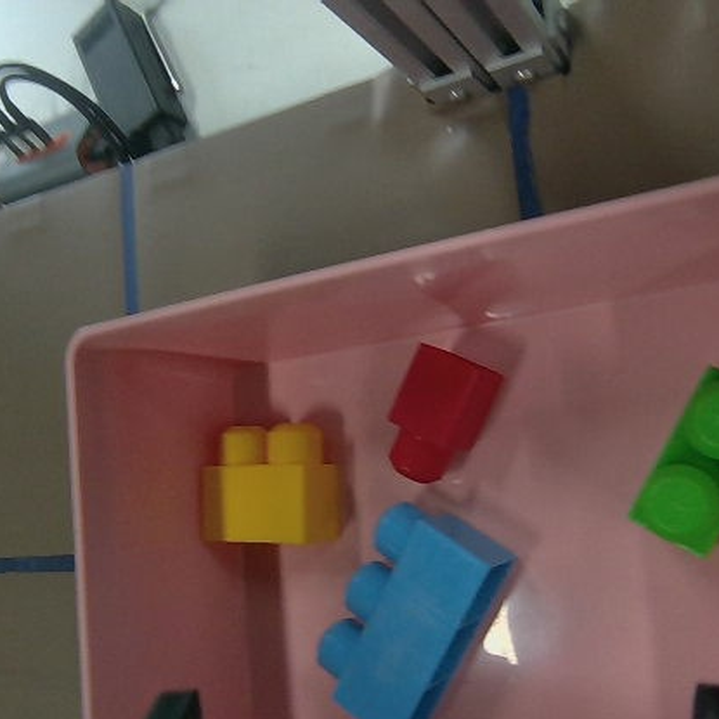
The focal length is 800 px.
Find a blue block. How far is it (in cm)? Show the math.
Location: (392, 657)
Edge pixels: (347, 593), (465, 652)
Apparent size = sqrt((465 - 347)**2 + (652 - 593)**2) = 132 px
True size ~ 5.9 cm
Depth = focal length * true size / apparent size = 800 * 5.9 / 132 = 35.8 cm
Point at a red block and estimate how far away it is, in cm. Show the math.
Location: (446, 394)
Edge pixels: (411, 477), (463, 358)
Apparent size = sqrt((463 - 411)**2 + (477 - 358)**2) = 130 px
True size ~ 5.9 cm
Depth = focal length * true size / apparent size = 800 * 5.9 / 130 = 36.3 cm
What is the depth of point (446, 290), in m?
0.314
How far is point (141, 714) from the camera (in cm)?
36.1
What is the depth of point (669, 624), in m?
0.328
